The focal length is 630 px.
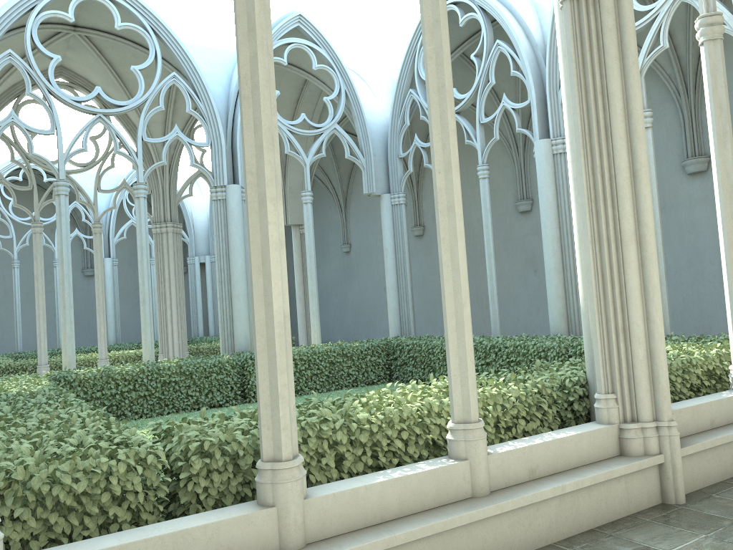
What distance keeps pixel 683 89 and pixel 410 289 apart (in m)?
6.76

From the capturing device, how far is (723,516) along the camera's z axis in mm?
4257

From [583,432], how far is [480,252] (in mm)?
13737

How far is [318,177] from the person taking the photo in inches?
963

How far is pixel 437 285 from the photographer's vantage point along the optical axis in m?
19.7

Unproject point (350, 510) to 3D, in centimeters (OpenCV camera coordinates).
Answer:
(-9, 128, 344)

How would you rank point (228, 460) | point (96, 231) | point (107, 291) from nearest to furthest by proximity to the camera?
1. point (228, 460)
2. point (96, 231)
3. point (107, 291)

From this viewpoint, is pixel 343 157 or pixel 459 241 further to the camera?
pixel 343 157

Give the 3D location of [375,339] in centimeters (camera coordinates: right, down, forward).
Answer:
(18, 128, 1250)

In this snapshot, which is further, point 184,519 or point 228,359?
point 228,359

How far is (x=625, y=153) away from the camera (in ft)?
15.6

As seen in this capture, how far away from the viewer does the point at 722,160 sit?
5.83m

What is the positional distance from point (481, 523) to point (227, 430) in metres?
1.57

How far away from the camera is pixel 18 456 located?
349cm

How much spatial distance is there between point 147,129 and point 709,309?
518 inches

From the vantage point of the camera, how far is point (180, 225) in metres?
16.3

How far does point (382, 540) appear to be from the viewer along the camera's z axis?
130 inches

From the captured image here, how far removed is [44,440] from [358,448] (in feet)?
6.01

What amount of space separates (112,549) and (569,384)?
3598 mm

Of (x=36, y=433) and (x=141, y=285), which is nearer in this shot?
(x=36, y=433)

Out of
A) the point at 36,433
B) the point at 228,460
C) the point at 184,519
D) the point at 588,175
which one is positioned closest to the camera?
the point at 184,519

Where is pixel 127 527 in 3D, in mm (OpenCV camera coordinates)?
(-1214, 1279, 3218)

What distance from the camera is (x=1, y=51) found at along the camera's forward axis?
43.1ft
